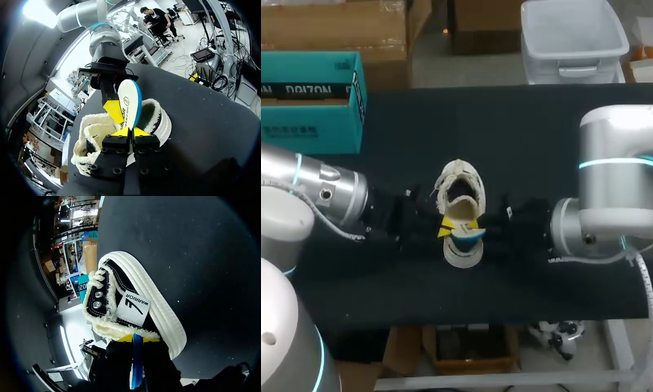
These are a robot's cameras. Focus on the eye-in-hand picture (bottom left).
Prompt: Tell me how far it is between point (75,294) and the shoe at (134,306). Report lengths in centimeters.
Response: 410.8 cm.

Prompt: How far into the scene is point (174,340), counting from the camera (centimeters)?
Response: 8.8 cm.

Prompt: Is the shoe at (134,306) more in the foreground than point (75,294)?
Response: Yep.

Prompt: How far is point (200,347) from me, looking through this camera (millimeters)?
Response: 77 mm.

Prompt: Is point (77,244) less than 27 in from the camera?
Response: Nope.

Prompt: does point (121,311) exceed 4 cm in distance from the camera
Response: Yep.

